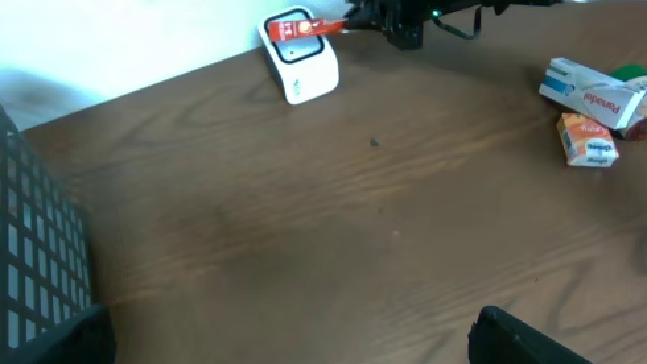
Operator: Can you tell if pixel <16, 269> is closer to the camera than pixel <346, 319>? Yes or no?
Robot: yes
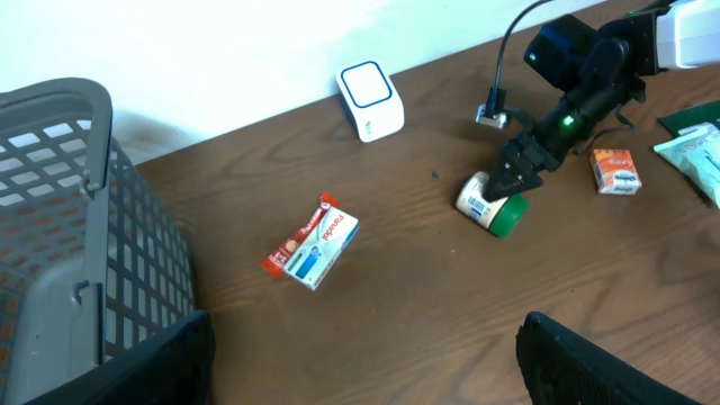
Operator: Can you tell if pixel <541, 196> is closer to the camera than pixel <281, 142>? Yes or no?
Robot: yes
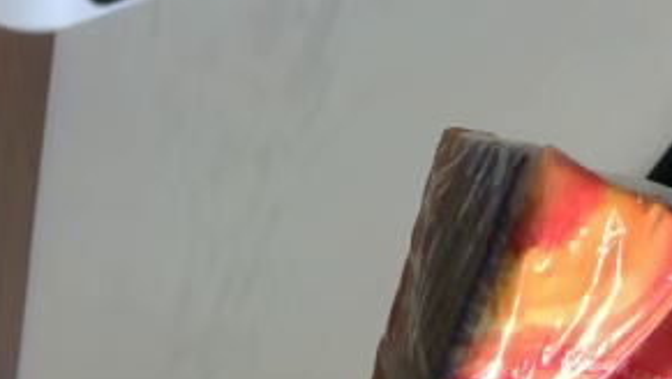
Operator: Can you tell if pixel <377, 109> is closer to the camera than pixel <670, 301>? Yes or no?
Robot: no
